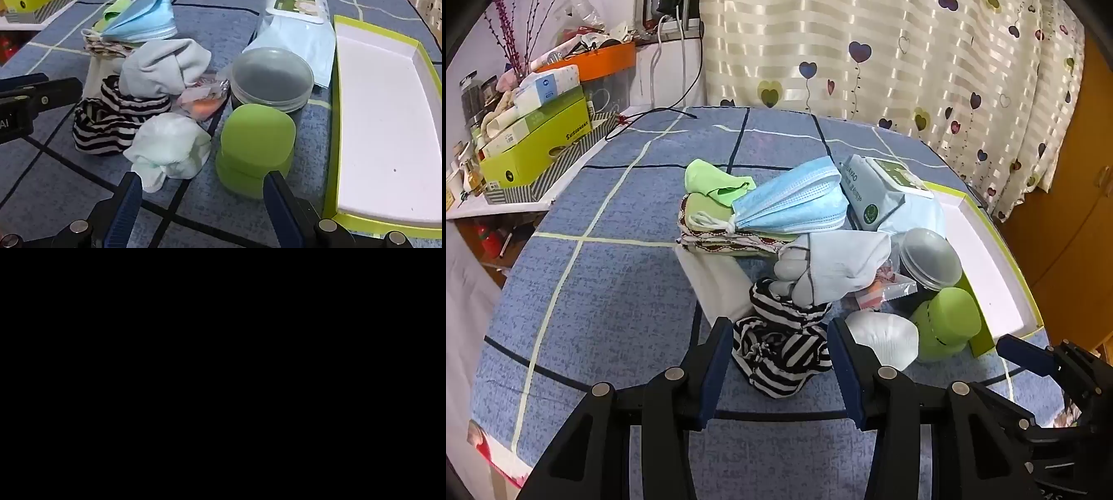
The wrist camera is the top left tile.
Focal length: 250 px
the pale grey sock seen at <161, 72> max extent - 7.7 cm.
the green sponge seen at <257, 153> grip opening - 4.8 cm.
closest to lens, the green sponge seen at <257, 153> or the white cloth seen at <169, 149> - The green sponge.
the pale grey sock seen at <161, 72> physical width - 4.9 cm.
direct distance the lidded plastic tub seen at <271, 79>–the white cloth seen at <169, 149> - 9.7 cm.
